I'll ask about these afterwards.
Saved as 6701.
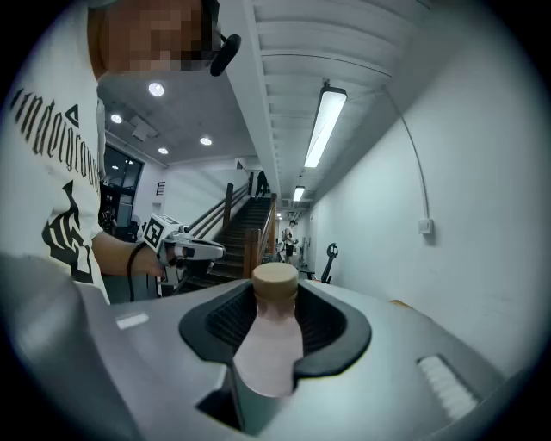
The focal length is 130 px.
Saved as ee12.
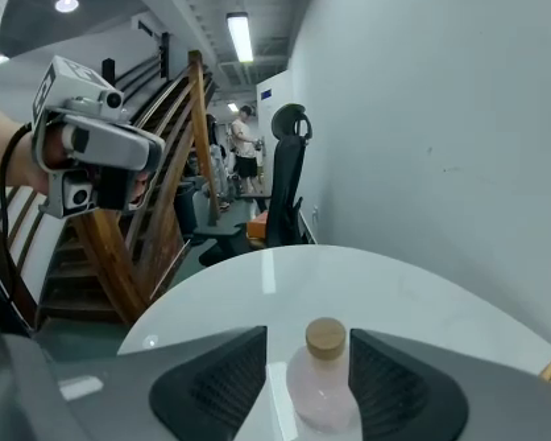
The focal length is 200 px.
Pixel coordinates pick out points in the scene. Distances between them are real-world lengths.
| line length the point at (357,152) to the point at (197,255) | 191 cm |
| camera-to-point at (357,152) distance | 79 cm |
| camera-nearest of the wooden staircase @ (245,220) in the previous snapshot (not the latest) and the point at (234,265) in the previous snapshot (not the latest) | the point at (234,265) in the previous snapshot (not the latest) |
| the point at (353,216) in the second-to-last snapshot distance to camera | 164 cm |
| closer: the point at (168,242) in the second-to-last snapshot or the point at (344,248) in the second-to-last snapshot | the point at (168,242) in the second-to-last snapshot |
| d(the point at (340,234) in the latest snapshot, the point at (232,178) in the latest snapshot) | 331 cm |
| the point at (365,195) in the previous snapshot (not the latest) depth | 134 cm |
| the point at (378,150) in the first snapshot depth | 104 cm |
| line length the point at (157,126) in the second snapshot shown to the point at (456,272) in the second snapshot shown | 210 cm |
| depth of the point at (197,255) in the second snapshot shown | 211 cm |
